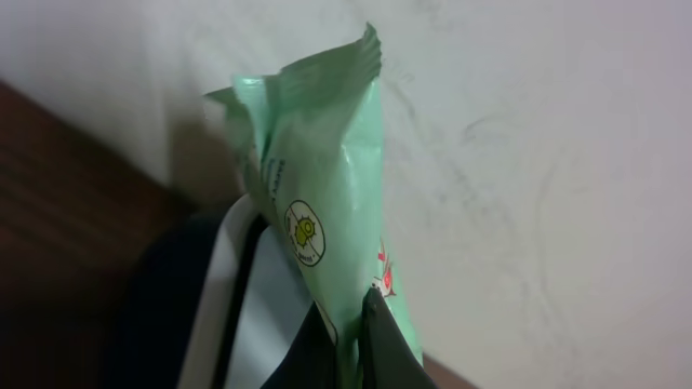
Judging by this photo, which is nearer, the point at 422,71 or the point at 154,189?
the point at 422,71

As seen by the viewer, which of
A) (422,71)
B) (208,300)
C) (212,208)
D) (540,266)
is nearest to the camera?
(208,300)

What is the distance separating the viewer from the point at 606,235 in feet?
0.814

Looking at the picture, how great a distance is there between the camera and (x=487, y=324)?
37.0 centimetres

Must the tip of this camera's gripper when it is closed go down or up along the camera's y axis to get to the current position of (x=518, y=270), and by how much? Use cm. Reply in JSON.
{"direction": "down", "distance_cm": 2.8}

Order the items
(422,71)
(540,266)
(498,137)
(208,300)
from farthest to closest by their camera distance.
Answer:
(540,266)
(498,137)
(422,71)
(208,300)

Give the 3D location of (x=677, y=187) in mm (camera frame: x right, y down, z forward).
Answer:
(206, -3, 214)

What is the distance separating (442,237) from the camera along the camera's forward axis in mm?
246

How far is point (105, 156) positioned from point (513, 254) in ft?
0.898

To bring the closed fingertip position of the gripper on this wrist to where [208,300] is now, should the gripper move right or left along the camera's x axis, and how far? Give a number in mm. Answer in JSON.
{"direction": "left", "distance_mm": 42}

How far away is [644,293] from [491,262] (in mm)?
171

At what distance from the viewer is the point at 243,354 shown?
0.115 metres

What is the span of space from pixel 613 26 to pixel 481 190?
100 mm

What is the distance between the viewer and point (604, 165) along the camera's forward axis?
0.197 m

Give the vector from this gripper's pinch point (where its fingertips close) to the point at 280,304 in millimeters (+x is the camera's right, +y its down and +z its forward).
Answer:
(-23, 7, 37)

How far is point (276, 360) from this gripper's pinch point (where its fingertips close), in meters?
0.048

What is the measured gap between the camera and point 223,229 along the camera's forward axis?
0.383ft

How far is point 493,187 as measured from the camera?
20.8 centimetres

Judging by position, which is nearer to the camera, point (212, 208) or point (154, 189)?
point (154, 189)

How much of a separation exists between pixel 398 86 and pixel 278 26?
57mm

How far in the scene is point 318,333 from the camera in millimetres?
70

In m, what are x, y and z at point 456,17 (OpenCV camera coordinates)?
(0.044, -0.068, 0.136)

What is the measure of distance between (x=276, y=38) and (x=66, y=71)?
9.6 cm

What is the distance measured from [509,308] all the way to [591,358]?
0.750ft

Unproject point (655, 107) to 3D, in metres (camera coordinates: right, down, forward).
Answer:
(0.152, -0.042, 0.169)

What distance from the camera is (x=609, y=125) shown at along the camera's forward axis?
6.91 inches

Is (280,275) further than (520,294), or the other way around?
(520,294)
